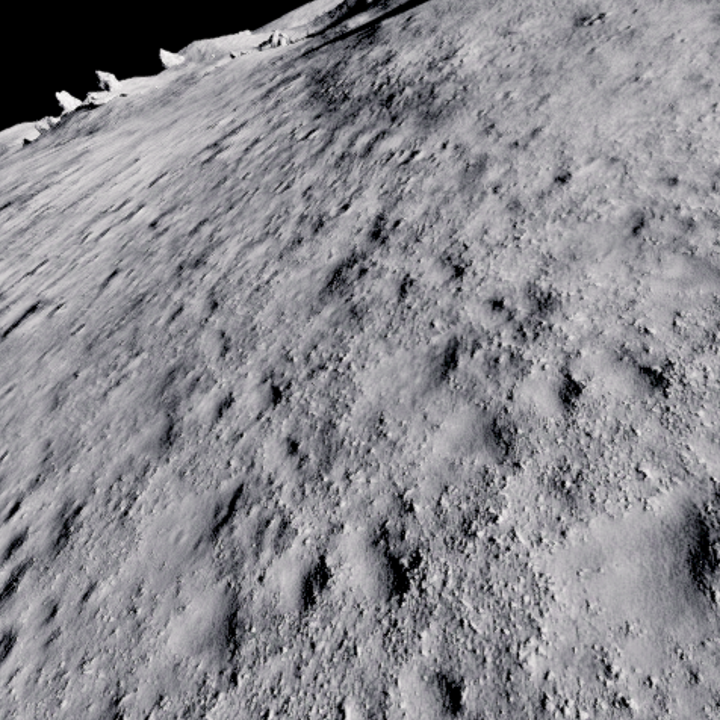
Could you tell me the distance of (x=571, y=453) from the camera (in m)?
5.77

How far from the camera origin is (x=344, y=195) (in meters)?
13.5

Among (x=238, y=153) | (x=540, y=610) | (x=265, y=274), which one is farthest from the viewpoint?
(x=238, y=153)

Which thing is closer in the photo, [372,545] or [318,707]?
[318,707]

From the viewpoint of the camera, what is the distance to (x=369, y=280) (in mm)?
10156

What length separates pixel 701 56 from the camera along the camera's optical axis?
12.0 metres

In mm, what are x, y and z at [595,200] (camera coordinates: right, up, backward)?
(4471, 2965, -9384)

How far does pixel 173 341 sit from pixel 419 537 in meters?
7.82

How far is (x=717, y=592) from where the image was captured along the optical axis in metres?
4.22

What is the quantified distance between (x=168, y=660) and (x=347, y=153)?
14152mm

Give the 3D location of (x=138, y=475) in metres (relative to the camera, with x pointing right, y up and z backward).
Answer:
(-3.80, -2.03, -8.30)

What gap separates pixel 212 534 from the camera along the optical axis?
675cm

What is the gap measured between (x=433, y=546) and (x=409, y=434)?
177 centimetres

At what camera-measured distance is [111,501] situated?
8073 mm

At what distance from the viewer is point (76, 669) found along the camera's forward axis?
5.92 metres

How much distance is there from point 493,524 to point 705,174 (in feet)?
25.1

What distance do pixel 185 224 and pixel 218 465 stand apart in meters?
10.7

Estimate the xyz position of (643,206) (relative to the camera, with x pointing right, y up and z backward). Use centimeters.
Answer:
(504, 267, -874)

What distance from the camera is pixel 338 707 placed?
458 cm

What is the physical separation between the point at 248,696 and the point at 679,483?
5240mm

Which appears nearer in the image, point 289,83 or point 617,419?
point 617,419

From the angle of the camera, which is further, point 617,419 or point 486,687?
point 617,419

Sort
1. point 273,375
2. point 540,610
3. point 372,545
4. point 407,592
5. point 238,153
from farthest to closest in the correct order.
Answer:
point 238,153 > point 273,375 > point 372,545 > point 407,592 > point 540,610
